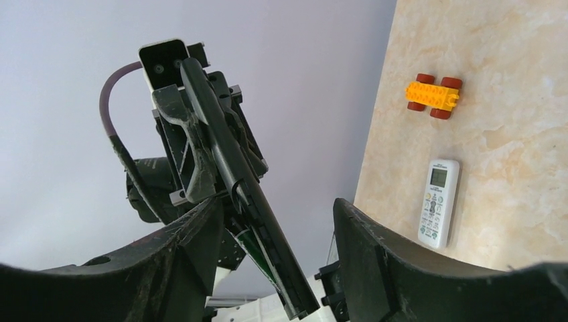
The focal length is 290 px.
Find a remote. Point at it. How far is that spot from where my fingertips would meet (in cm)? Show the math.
Where the fingertips would meet: pixel (276, 203), depth: about 14.9 cm
Remote: pixel (437, 202), depth: about 42.6 cm
Forward = object depth - fingertip depth = 42.6 - 14.9 = 27.7 cm
Right of the fingertips: about 23.0 cm
Down from the fingertips: about 3.9 cm
Straight-line distance = sqrt(forward^2 + right^2 + down^2) = sqrt(27.7^2 + 23.0^2 + 3.9^2) = 36.2 cm
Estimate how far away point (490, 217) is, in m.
0.364
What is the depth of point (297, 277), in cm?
11.2
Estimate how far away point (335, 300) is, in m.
0.426
